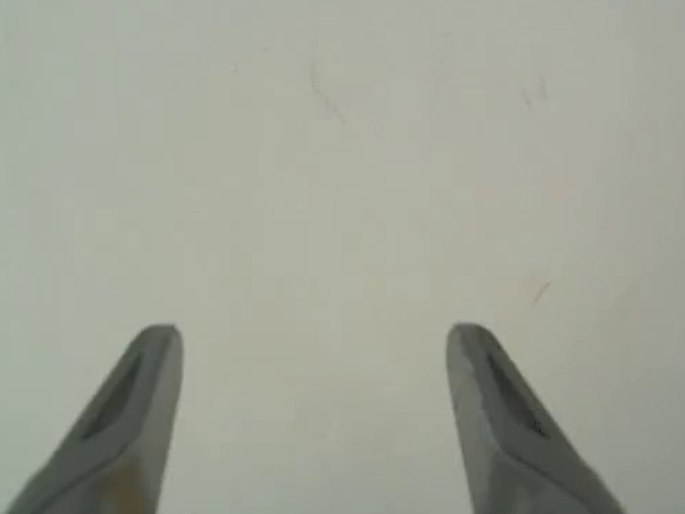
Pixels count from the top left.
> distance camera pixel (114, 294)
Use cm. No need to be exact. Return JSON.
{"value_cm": 30}
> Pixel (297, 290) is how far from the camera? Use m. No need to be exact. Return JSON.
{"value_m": 0.32}
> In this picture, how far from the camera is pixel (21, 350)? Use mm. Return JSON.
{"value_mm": 304}
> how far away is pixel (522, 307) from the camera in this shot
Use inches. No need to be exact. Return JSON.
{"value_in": 14}
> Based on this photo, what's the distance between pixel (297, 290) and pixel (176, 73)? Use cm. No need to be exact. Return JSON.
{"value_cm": 11}
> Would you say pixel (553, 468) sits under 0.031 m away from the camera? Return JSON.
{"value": false}
